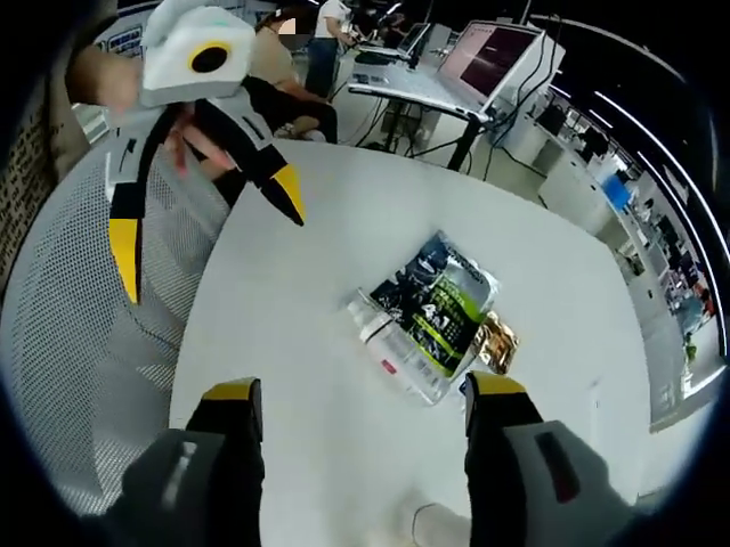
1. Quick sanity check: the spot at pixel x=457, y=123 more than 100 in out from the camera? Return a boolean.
False
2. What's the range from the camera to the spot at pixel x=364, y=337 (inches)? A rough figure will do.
8 in
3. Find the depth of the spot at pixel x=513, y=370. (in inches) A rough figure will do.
9 in
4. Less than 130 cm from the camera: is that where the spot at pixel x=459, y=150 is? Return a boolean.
True
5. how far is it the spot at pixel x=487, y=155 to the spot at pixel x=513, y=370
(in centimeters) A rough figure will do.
286 cm
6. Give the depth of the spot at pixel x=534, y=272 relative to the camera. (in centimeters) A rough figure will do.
33 cm
